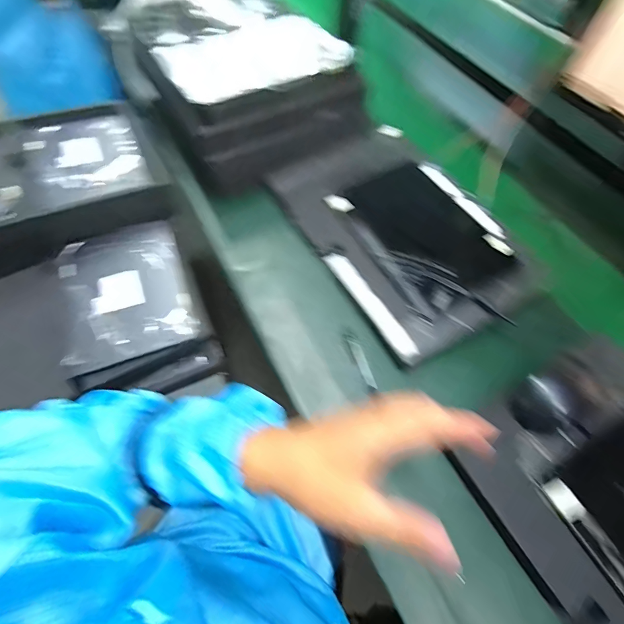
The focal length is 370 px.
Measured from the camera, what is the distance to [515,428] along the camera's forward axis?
1.405ft

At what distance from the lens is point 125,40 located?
2.415 ft

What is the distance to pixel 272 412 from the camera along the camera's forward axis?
333mm

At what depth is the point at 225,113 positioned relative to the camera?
20.57 inches

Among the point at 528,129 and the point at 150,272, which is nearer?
the point at 150,272

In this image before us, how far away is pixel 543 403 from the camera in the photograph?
1.352 feet

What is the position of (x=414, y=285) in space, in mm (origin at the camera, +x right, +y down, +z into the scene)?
(139, -35, 499)

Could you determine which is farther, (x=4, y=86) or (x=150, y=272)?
(x=4, y=86)

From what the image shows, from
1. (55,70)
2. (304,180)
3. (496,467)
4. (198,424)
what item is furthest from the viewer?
(55,70)

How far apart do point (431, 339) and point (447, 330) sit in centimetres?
2.2

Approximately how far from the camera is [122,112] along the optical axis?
76.1 cm

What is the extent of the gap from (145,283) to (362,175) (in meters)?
0.390

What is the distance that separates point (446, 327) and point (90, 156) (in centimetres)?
68.4

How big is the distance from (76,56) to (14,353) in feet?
3.029

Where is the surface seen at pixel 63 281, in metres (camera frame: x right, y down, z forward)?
(-0.393, -0.048, 0.583)

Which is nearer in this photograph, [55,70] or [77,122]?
[77,122]

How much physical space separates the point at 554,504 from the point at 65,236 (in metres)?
0.765

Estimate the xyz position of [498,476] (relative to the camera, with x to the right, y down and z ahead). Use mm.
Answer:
(216, 191, 426)

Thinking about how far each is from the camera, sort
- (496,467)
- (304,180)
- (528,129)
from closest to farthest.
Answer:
(496,467) → (304,180) → (528,129)

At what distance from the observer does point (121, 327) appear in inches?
21.68

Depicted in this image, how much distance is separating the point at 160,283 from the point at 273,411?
35.6 centimetres

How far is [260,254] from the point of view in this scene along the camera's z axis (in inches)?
21.59

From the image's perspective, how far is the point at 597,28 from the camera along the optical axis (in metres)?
0.640
